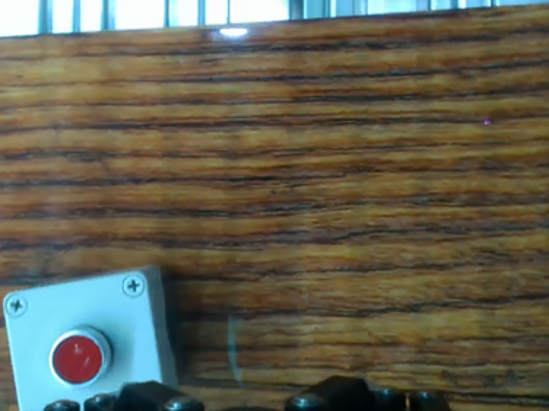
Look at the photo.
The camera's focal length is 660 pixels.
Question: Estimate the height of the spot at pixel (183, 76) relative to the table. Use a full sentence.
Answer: The spot at pixel (183, 76) is 0.0 cm above the table.

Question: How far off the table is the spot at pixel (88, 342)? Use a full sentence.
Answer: Relative to the table, the height of the spot at pixel (88, 342) is 9.2 cm.

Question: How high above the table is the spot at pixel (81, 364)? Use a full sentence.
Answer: Relative to the table, the height of the spot at pixel (81, 364) is 9.3 cm.

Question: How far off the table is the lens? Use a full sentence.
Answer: The camera is 40.0 cm above the table.

